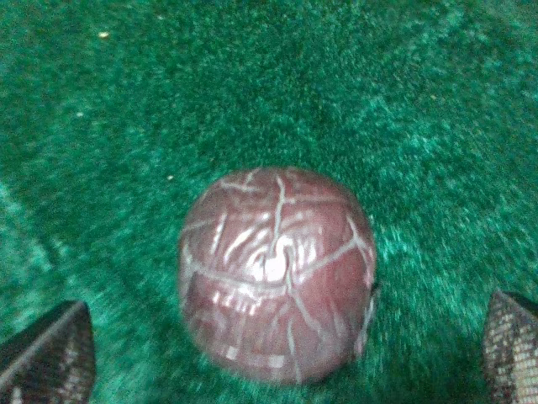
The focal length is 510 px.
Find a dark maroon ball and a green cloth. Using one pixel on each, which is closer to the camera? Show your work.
Dark maroon ball: at (277, 248), depth ~ 11.6 cm
Green cloth: at (404, 100), depth ~ 16.1 cm
Depths: 11.6 < 16.1
Closer to the camera: dark maroon ball
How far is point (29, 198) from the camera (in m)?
0.17
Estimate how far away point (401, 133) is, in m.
0.16
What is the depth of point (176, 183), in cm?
17.1
